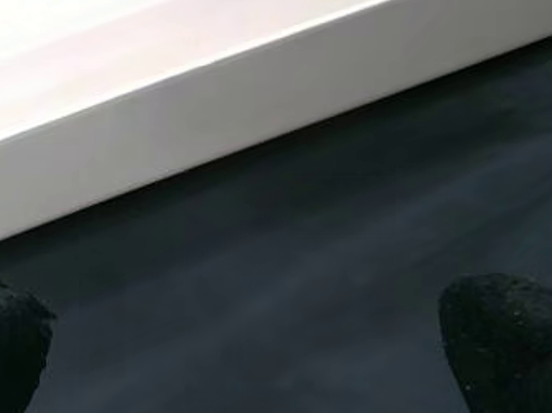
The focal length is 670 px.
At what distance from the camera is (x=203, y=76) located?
0.590ft

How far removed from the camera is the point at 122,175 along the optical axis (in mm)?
191

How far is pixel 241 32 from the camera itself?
211 mm

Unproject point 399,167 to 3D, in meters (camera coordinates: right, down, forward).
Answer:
(0.035, -0.011, 0.205)

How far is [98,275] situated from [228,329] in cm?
4.3

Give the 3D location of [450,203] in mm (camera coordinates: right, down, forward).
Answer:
(47, -1, 192)

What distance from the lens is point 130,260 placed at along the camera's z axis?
19.4 cm

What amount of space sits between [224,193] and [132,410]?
0.073 m

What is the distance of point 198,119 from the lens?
188 mm

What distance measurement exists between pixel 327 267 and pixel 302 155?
0.044 meters

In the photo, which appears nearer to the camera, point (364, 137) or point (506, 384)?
point (506, 384)

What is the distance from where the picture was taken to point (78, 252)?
198 mm

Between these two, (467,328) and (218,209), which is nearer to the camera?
(467,328)

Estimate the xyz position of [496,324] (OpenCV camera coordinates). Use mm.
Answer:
(28, 15, 89)

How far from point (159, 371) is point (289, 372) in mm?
33

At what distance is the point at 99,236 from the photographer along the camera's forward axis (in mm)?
201

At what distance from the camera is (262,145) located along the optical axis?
21.9 cm

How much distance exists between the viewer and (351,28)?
0.615 ft

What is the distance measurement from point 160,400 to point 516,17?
14.6 centimetres

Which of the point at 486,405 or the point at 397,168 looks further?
the point at 397,168

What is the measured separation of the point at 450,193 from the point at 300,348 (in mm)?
61
